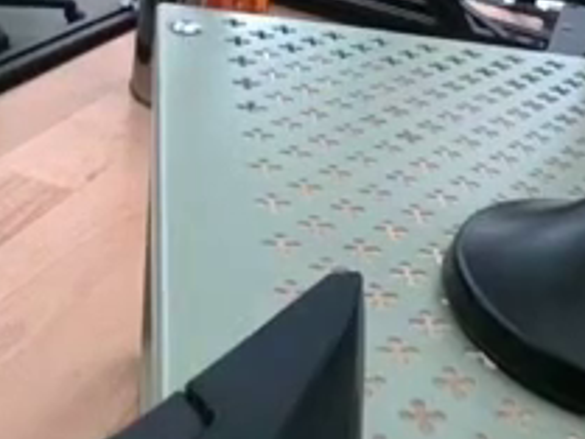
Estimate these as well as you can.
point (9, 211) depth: 444 millimeters
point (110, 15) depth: 685 millimeters
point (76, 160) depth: 495 millimeters
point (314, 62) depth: 275 millimeters
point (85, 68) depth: 594 millimeters
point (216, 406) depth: 74 millimeters
